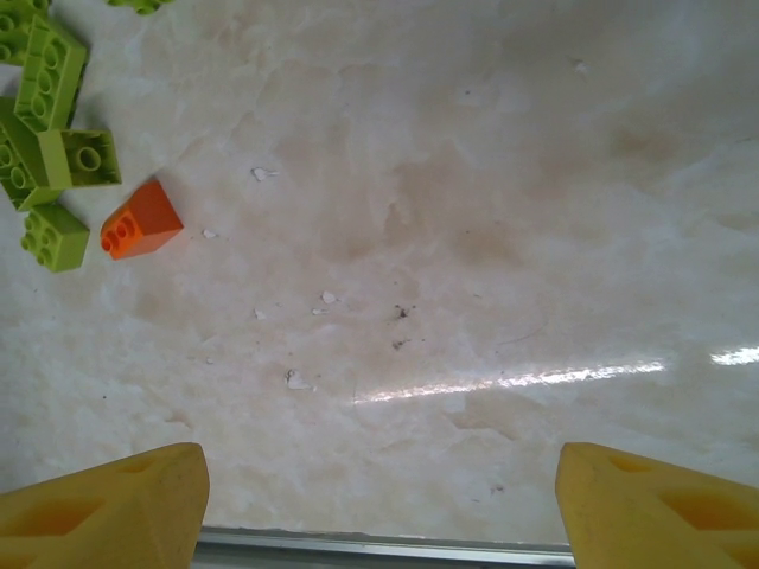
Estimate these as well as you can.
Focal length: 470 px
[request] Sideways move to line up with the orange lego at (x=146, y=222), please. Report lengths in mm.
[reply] Laterally, the orange lego at (x=146, y=222) lies away from the gripper tips by 127 mm to the left.
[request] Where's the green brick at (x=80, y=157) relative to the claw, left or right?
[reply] To line up with the green brick at (x=80, y=157), the gripper must shift left.
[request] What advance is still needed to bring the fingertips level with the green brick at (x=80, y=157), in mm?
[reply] The approach depth from the fingertips to the green brick at (x=80, y=157) is about 201 mm.
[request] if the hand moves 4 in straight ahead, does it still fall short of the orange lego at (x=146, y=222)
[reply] yep
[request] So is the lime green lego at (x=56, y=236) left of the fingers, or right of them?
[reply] In this image, the lime green lego at (x=56, y=236) sits on the gripper's left.
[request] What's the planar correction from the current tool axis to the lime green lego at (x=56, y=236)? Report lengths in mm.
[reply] The sideways and vertical offset from the gripper's axis to the lime green lego at (x=56, y=236) is 205 mm to the left and 25 mm down.
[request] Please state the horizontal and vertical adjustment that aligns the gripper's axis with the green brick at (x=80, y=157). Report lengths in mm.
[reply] The in-plane displacement from the gripper axis to the green brick at (x=80, y=157) amounts to 170 mm to the left and 26 mm up.
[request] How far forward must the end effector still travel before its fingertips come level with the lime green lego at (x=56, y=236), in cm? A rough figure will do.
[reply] Projected onto the approach axis, the distance from the fingertips to the lime green lego at (x=56, y=236) comes to 21 cm.
